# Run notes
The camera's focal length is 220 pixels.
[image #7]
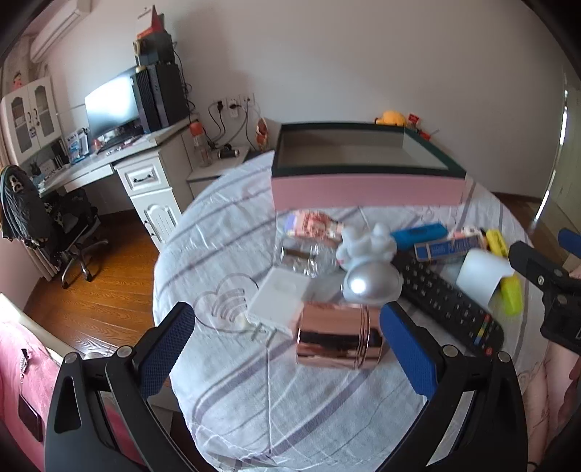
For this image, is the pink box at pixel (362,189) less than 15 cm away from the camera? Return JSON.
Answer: {"result": false}
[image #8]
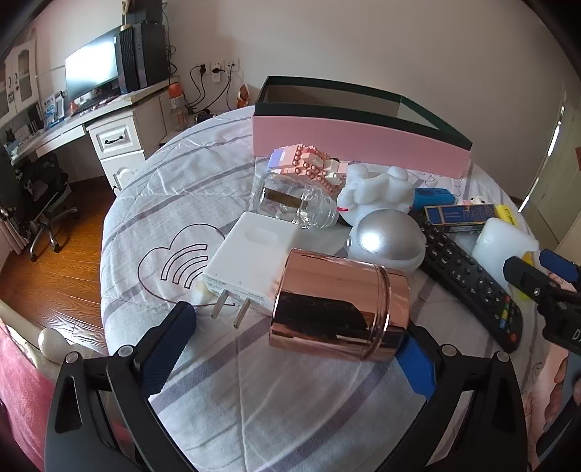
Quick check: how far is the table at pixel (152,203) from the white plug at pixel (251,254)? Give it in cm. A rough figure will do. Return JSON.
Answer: {"result_cm": 11}
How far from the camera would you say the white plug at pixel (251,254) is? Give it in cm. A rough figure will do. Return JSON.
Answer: {"result_cm": 11}
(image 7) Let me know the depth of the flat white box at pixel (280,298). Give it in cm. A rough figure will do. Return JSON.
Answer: {"result_cm": 17}
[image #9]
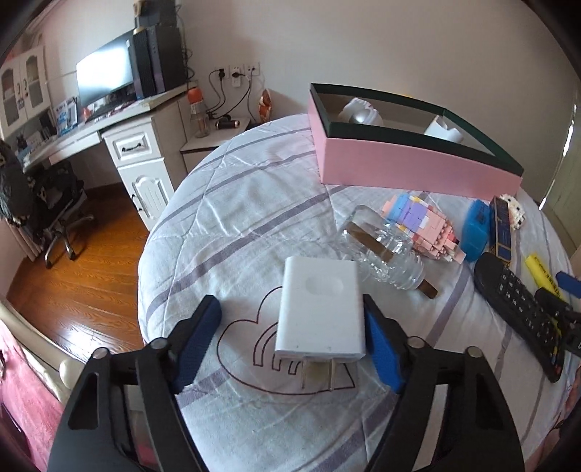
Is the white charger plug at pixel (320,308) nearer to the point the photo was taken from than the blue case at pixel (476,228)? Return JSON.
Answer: {"result": true}
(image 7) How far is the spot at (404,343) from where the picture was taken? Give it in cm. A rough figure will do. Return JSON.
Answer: {"result_cm": 8}
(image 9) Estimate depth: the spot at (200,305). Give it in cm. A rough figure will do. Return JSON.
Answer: {"result_cm": 10}
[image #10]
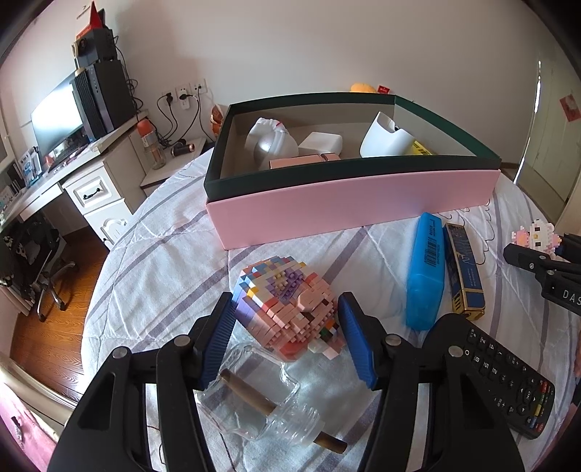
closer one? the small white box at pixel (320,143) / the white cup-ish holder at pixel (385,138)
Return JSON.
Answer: {"result": "white cup-ish holder"}
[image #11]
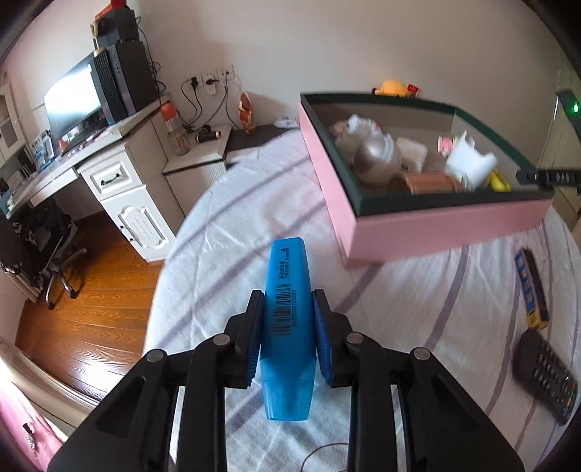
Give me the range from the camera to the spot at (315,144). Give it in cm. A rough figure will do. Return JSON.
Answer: {"result_cm": 20}
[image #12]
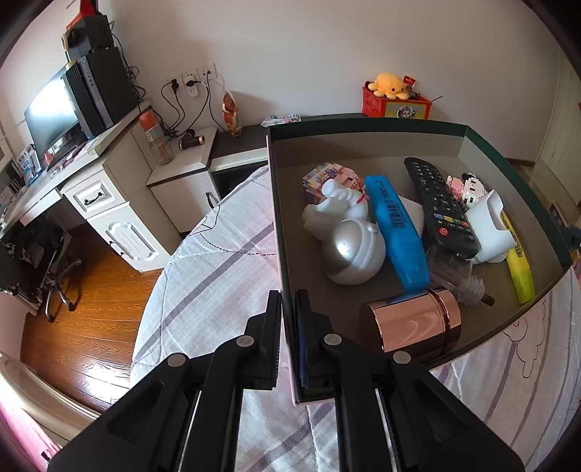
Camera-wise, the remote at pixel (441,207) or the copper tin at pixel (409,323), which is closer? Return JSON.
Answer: {"result": "copper tin"}
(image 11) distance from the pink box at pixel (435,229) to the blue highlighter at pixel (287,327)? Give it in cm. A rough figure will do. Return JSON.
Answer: {"result_cm": 11}
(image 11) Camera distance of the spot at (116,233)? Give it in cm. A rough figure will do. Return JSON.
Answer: {"result_cm": 132}
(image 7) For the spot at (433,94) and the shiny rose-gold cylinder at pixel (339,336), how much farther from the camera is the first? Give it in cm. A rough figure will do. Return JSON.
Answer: {"result_cm": 91}
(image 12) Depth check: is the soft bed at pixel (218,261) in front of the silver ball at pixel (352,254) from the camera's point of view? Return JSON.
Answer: {"result": false}
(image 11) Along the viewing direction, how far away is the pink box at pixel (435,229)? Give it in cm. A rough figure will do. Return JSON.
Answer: {"result_cm": 12}
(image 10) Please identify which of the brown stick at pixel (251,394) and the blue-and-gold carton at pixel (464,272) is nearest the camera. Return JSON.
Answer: {"result": "brown stick"}
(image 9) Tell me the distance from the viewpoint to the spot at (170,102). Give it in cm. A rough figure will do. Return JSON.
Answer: {"result_cm": 79}
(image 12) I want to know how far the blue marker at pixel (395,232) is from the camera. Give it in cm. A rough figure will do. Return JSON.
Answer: {"result_cm": 14}
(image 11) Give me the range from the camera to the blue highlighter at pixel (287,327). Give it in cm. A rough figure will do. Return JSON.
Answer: {"result_cm": 9}
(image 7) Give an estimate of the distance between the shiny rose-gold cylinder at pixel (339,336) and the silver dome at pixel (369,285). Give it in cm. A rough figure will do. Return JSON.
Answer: {"result_cm": 5}
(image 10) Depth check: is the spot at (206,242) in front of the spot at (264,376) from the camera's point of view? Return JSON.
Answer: {"result": false}
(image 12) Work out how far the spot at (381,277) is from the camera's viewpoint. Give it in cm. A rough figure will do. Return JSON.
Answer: {"result_cm": 15}
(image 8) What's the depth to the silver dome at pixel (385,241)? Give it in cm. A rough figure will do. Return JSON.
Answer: {"result_cm": 11}
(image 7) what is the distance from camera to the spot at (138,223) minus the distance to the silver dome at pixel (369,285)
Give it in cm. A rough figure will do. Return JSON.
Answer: {"result_cm": 148}
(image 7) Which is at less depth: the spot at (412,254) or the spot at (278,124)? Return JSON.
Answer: {"result": "spot at (412,254)"}
